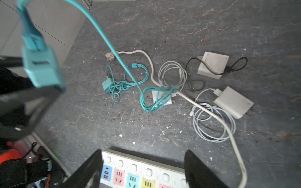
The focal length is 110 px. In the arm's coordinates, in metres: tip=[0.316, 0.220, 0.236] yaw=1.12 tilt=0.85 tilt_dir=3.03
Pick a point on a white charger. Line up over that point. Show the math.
White charger: pixel (212, 65)
Where the gripper would land: (170, 137)
Error right in the image ≈ 0.124 m
Error up in the image ≈ 0.167 m
Image right, in the arm's axes = (cos(yaw), sin(yaw)) = (cos(1.12), sin(1.12)) = (0.436, 0.900)
Image up, in the arm's axes = (-sin(yaw), cos(yaw)) = (-0.900, 0.436)
Move = error right * image right + error up * image up = 0.124 * (0.436, 0.900) + 0.167 * (-0.900, 0.436) = (-0.096, 0.184) m
Goal = tip + move = (0.316, 0.220) + (-0.096, 0.184) = (0.220, 0.404) m
Distance to move = sqrt((-0.096)^2 + 0.184^2) = 0.208 m
Lined up before moving (within 0.02 m)? 0.208 >= 0.02, so no
